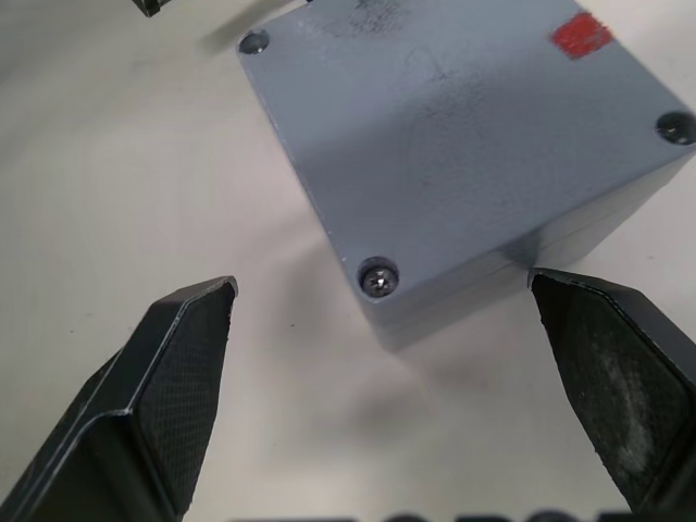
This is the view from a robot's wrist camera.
Q: If you measured from the camera, how much farther would the point at (542, 53) be than the point at (109, 427) in cm? Return JSON.
A: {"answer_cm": 3.3}
Q: The point at (360, 157) — depth in cm? Return JSON.
A: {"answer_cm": 8.8}
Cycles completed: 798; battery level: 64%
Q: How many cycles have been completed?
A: 798 cycles have been completed.
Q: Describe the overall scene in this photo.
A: A grey box with screws in the corners of its lid and a red mark on top sits on a pale, smooth surface. Two black gripper fingers reach in from the lower left and lower right, open and pointing towards the box.
Q: What is the distance between the camera and the cross-head screw at (377, 280) in cm? Return JSON.
A: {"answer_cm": 7.8}
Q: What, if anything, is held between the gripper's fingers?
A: Nothing
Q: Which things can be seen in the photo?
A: Grey box, screws, red mark, black gripper fingers, pale surface
